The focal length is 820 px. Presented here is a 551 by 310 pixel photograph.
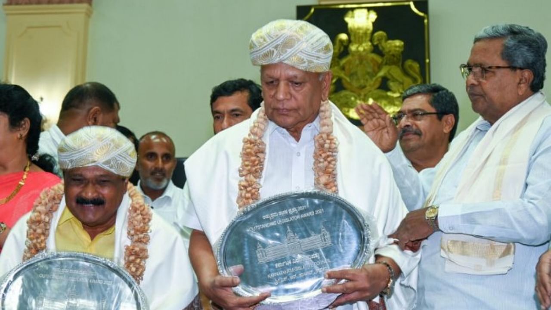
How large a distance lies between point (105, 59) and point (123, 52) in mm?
231

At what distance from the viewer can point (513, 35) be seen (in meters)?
3.74

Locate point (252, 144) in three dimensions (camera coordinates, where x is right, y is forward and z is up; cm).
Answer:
(-9, 336, 4)

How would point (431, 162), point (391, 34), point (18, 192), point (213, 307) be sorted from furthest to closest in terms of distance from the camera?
point (391, 34) → point (431, 162) → point (18, 192) → point (213, 307)

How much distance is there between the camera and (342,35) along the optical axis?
30.3ft

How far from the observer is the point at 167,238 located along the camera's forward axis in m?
3.58

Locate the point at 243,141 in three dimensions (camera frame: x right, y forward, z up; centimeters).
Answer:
(-13, 338, 6)

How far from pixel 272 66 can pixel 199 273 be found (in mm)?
863

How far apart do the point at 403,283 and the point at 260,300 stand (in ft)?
2.55

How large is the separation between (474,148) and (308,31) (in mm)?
1094

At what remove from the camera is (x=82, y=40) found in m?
9.77

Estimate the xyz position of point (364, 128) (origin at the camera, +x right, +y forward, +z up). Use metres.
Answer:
(0.41, 3.81, 0.12)

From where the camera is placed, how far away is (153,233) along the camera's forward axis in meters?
3.58

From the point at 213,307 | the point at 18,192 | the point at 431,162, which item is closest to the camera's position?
the point at 213,307

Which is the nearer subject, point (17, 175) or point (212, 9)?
point (17, 175)

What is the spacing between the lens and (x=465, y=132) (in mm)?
4020

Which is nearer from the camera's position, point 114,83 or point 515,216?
point 515,216

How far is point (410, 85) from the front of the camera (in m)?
8.97

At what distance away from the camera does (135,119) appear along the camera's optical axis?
380 inches

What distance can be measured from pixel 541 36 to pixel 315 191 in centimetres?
152

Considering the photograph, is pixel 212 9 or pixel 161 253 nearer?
pixel 161 253

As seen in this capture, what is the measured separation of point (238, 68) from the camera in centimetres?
957

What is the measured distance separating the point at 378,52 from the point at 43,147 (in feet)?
15.3
